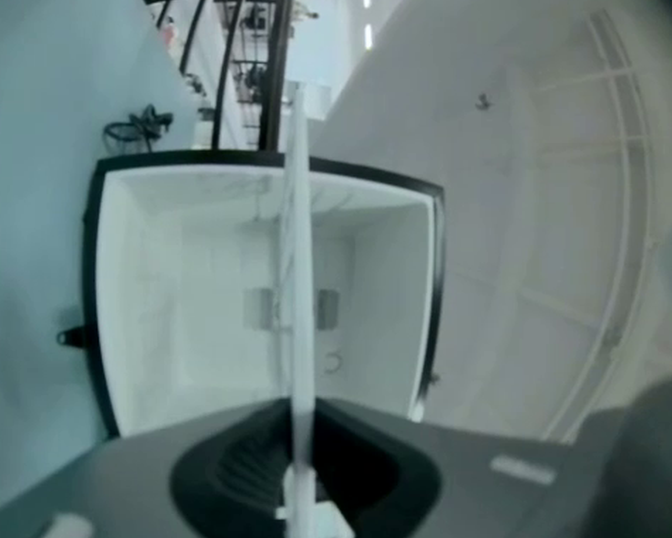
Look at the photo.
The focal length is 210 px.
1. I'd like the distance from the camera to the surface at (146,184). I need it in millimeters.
184 mm.
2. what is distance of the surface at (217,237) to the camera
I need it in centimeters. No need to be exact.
37 cm.
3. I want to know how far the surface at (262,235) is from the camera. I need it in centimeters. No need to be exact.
40 cm.
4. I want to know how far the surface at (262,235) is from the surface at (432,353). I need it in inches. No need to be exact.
14 in.
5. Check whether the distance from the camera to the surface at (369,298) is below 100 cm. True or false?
True.
